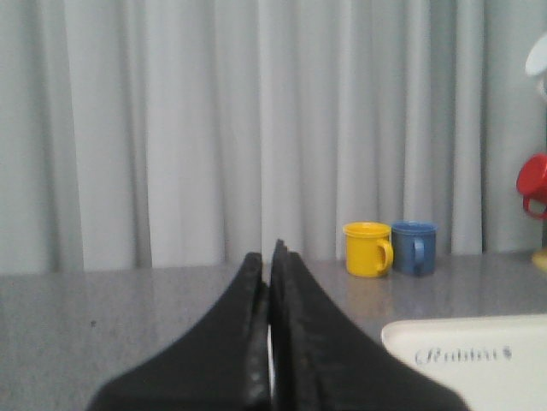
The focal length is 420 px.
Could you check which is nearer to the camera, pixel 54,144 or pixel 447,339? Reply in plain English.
The nearer to the camera, of pixel 54,144 and pixel 447,339, is pixel 447,339.
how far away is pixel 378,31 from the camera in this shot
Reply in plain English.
The distance between the lens and pixel 378,31 is 29.1 inches.
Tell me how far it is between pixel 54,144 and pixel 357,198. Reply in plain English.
The Euclidean distance from pixel 54,144 to pixel 357,198 measures 21.2 inches.
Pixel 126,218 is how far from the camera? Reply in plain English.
By my estimate, pixel 126,218 is 29.1 inches from the camera.
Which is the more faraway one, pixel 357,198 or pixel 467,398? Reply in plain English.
Looking at pixel 357,198 and pixel 467,398, the one further back is pixel 357,198.
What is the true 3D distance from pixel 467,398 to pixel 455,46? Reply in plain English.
The 3D distance between pixel 467,398 and pixel 455,46 comes to 23.5 inches.
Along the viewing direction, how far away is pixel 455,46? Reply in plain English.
Looking through the camera, pixel 455,46 is about 29.3 inches away.
